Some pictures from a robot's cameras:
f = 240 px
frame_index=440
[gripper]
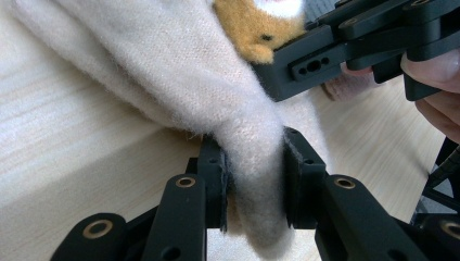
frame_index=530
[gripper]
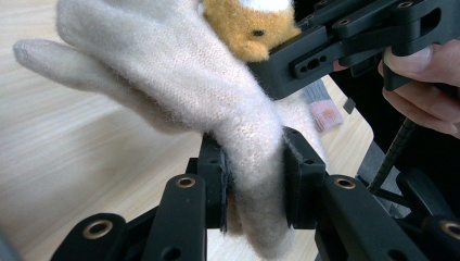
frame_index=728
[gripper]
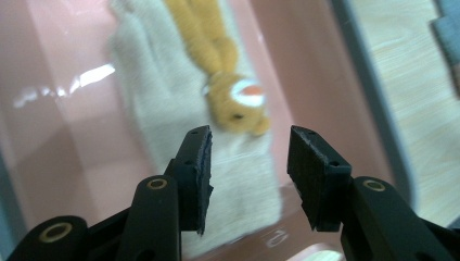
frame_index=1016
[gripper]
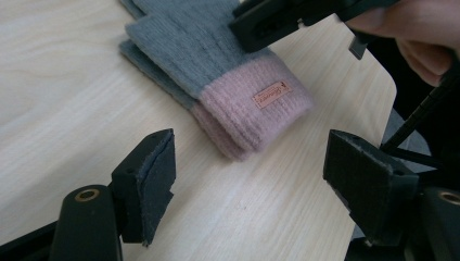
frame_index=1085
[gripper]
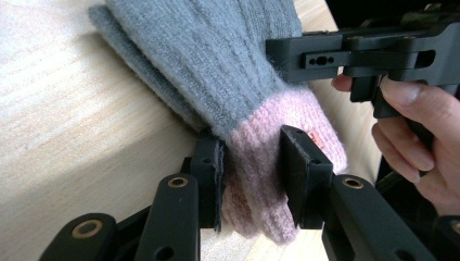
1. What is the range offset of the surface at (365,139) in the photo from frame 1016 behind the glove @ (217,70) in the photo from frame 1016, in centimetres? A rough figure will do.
approximately 8 cm
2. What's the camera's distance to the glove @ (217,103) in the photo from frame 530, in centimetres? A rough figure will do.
approximately 10 cm
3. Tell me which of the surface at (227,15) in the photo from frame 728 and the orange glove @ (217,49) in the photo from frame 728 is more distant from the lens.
the surface at (227,15) in the photo from frame 728
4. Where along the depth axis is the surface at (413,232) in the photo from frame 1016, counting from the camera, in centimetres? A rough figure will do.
approximately 7 cm
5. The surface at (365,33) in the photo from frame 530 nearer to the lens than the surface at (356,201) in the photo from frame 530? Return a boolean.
false
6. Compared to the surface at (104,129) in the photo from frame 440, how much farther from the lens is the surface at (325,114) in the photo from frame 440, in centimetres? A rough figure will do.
approximately 8 cm
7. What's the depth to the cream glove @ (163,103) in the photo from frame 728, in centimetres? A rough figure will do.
approximately 14 cm
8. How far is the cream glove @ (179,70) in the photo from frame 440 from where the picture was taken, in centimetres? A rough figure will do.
approximately 8 cm
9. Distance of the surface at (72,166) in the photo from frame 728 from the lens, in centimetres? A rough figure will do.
approximately 16 cm
